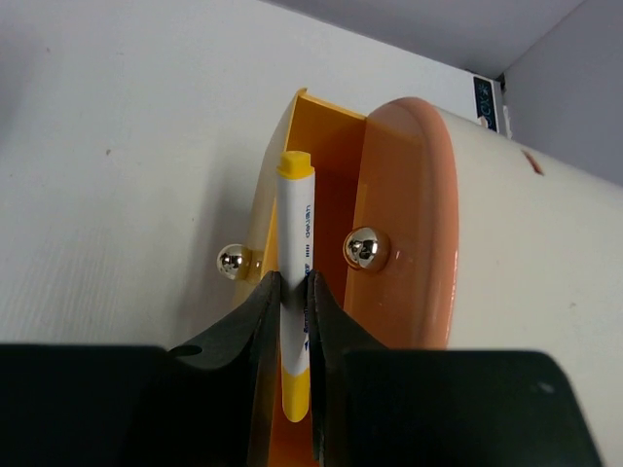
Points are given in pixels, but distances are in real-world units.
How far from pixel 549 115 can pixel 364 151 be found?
42.3cm

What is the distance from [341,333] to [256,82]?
1.355 feet

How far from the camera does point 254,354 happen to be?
78 millimetres

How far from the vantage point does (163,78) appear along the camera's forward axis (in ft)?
1.320

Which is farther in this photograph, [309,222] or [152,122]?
[152,122]

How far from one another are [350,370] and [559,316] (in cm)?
15.9

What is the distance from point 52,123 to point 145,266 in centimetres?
16.2

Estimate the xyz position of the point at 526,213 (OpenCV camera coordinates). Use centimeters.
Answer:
(9.4, -1.1, 16.7)

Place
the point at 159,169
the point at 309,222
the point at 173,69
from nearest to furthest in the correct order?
the point at 309,222 → the point at 159,169 → the point at 173,69

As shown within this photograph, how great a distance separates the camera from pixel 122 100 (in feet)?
1.248

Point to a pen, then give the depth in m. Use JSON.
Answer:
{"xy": [295, 209], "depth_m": 0.127}

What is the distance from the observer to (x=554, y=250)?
164 millimetres

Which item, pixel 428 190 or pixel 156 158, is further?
pixel 156 158

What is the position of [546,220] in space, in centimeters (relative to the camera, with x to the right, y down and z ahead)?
(10.6, -0.9, 17.0)

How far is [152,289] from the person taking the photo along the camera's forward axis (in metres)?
0.341

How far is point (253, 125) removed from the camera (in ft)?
1.389

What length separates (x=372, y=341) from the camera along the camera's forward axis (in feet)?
0.277

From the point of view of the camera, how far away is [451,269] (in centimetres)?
14.2
